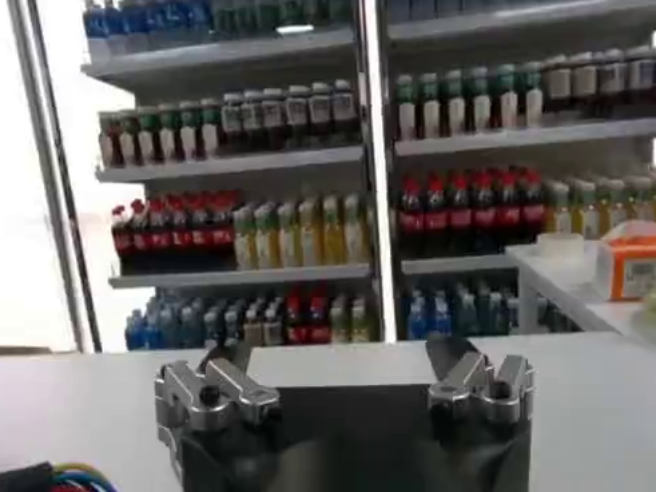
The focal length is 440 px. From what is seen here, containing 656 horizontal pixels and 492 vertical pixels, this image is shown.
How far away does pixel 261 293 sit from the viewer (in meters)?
1.66

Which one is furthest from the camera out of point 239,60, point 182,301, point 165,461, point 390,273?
point 182,301

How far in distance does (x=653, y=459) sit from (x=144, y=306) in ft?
7.29

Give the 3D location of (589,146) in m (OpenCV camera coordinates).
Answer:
(0.927, -0.351, 1.557)

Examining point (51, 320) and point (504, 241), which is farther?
point (51, 320)

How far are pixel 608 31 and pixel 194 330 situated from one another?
5.522 ft

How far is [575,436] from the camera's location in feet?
1.31

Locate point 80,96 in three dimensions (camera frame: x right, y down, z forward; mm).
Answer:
(-1182, -710, 2117)

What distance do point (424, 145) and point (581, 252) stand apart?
517 millimetres

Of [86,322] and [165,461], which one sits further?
[86,322]

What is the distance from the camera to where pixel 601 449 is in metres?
0.38

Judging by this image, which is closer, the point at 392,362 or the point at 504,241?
the point at 392,362

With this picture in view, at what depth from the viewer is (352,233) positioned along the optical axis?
137.7 cm

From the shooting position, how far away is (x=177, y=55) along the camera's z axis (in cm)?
136.0

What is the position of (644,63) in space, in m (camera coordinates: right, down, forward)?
(0.882, -0.507, 1.226)

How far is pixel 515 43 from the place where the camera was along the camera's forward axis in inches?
56.68

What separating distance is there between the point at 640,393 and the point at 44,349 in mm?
2598

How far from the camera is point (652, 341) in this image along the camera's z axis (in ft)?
1.87

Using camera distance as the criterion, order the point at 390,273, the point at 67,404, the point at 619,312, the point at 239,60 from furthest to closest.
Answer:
the point at 239,60 > the point at 390,273 > the point at 619,312 > the point at 67,404

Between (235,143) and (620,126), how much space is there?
113.9cm

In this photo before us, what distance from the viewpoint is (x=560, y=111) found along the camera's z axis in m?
1.30

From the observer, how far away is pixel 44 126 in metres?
2.13

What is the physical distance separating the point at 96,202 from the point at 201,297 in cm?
93.6
